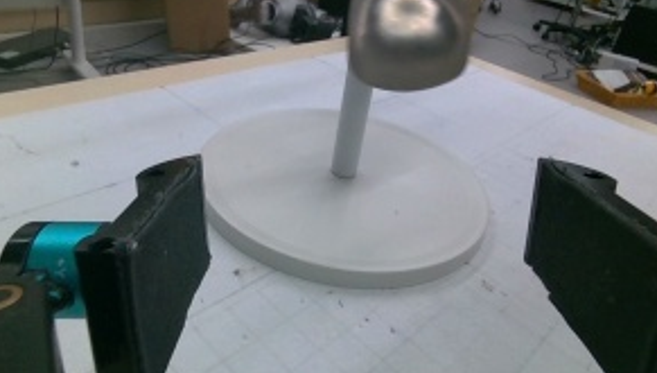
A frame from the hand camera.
Which one is less deep in the scene, pixel (572,265) or pixel (98,206)? pixel (572,265)
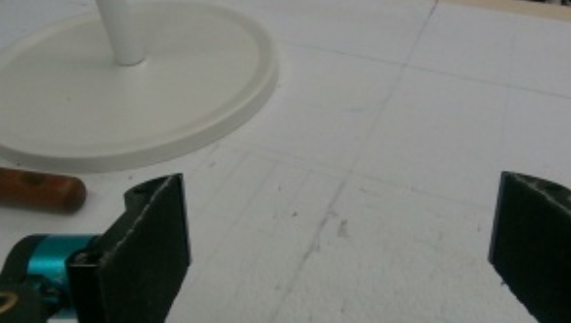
Which one is less deep in the scene, pixel (49,67) or pixel (98,257)? pixel (98,257)
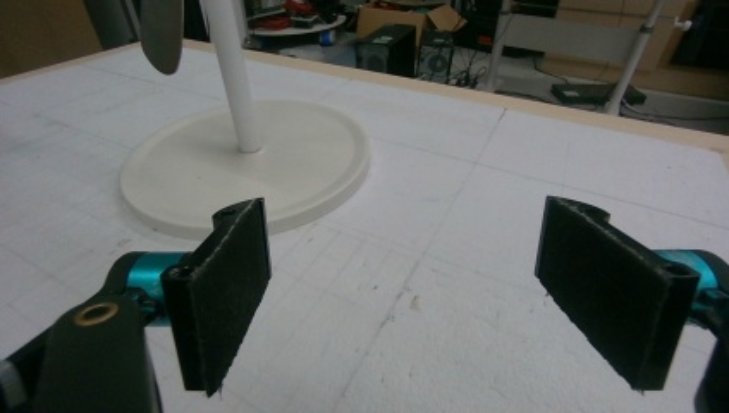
Which one is less deep in the scene, pixel (306,83) or pixel (324,179)? pixel (324,179)
